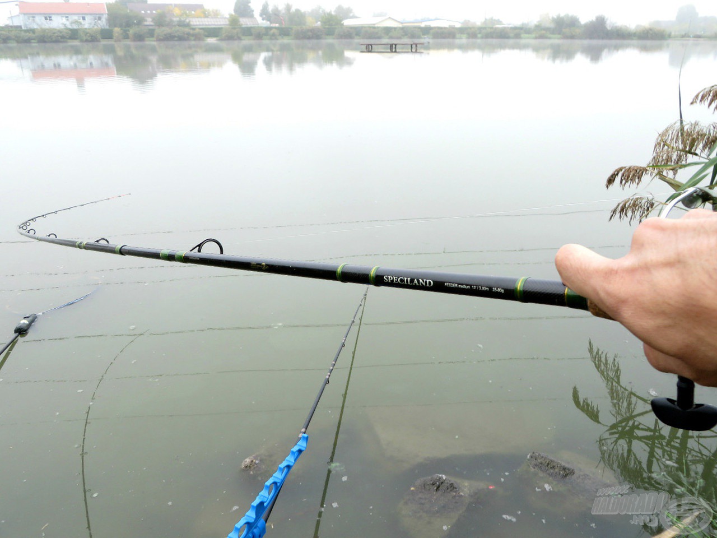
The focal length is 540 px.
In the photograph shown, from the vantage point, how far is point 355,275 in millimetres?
1755

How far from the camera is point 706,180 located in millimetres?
11539

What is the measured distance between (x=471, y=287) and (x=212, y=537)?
278 centimetres

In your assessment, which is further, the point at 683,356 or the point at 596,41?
the point at 596,41

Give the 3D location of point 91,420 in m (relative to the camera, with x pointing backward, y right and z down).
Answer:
(-4.42, -2.20, 1.25)

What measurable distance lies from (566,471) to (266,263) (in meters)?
2.66

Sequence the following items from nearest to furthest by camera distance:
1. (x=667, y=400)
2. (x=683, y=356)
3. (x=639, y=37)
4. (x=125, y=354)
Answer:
(x=683, y=356) < (x=667, y=400) < (x=125, y=354) < (x=639, y=37)

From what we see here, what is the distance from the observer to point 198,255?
2518mm

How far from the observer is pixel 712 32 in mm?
55188

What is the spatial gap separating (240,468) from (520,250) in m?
5.29

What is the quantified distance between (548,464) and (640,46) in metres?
68.7

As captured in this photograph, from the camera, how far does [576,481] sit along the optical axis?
3.56m

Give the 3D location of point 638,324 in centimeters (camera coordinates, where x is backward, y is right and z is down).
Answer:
(-69, 36, 7)

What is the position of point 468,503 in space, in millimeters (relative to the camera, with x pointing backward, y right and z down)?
(-3422, 699, 1497)

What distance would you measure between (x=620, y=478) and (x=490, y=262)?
4.06 m

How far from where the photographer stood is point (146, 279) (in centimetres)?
695

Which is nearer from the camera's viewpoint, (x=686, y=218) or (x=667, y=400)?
(x=686, y=218)

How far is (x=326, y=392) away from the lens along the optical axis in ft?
15.3

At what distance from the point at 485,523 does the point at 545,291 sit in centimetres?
260

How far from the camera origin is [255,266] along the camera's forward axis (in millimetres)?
2211

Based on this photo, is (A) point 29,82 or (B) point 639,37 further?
(B) point 639,37

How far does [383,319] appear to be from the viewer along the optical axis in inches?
231

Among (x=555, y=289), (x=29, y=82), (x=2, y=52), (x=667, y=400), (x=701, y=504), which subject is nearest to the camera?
(x=667, y=400)
